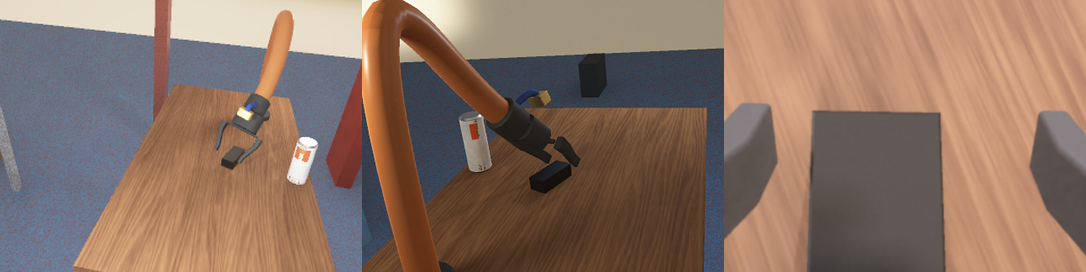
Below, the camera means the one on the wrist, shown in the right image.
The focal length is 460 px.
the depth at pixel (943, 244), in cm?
approx. 13.6 cm
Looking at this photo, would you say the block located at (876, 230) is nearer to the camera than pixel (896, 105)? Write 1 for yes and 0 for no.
1
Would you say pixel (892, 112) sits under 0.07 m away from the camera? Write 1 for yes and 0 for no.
0
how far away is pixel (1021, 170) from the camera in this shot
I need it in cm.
approx. 17.4 cm
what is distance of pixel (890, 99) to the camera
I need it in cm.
approx. 17.0 cm
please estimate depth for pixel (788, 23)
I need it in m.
approx. 0.169 m
